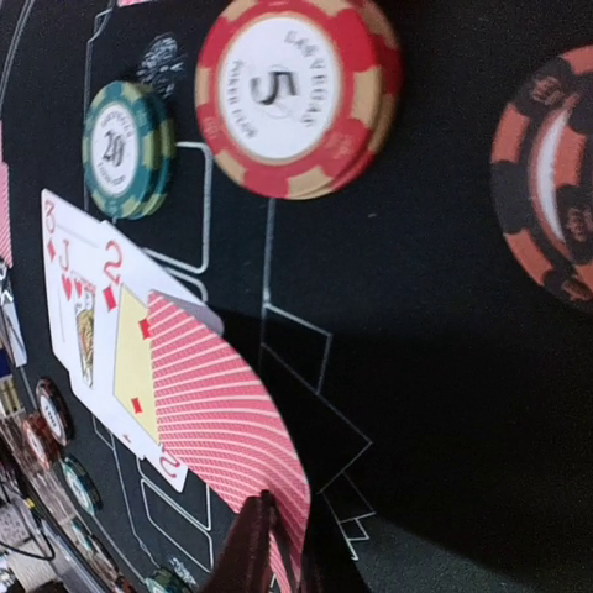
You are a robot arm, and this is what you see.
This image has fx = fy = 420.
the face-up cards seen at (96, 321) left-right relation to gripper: left
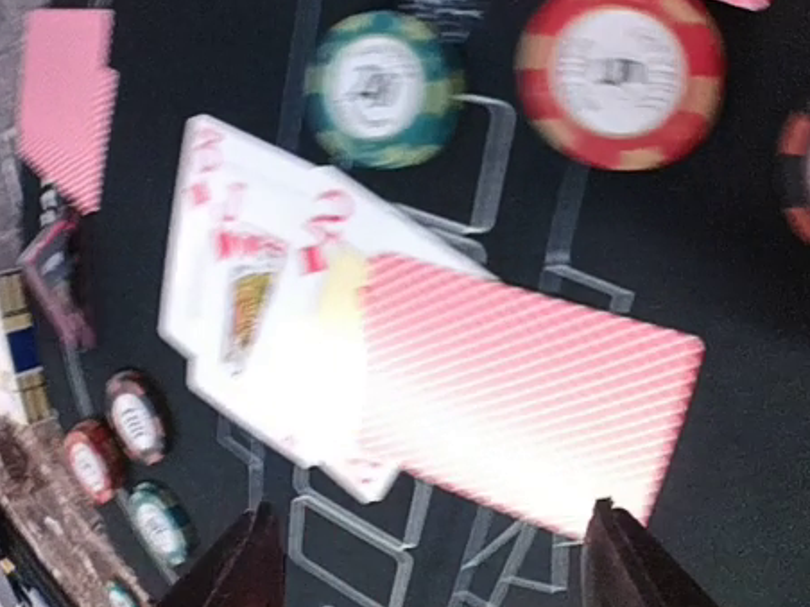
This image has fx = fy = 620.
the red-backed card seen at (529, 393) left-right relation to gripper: right
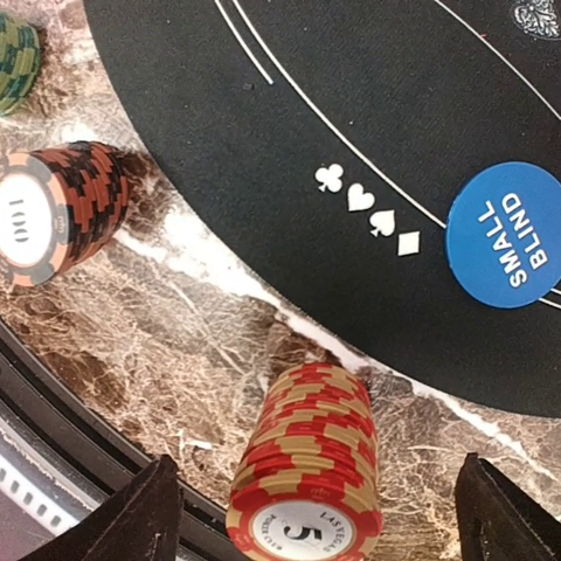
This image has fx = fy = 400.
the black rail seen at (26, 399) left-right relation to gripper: left
